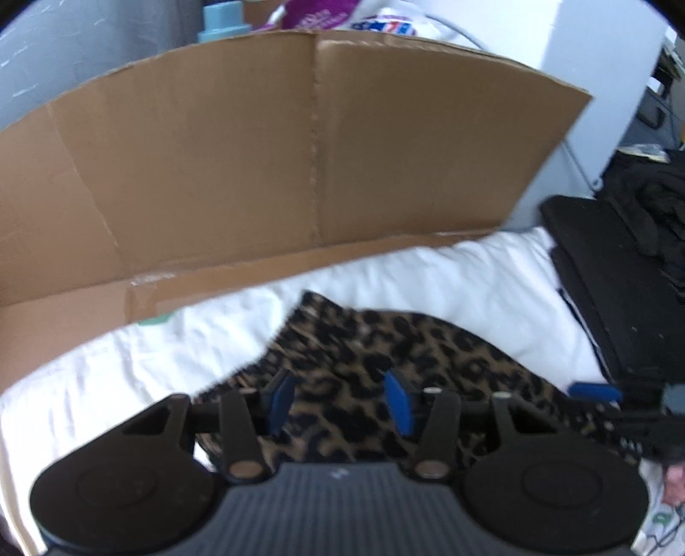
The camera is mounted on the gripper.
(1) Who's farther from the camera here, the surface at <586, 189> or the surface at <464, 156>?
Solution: surface at <586, 189>
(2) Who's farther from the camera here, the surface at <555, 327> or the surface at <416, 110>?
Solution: surface at <555, 327>
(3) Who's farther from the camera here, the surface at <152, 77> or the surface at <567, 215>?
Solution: surface at <567, 215>
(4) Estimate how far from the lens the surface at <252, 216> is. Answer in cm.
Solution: 27.3
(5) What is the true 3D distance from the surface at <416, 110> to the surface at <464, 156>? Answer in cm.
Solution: 7.0
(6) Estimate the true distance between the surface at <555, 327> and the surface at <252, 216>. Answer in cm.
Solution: 30.2
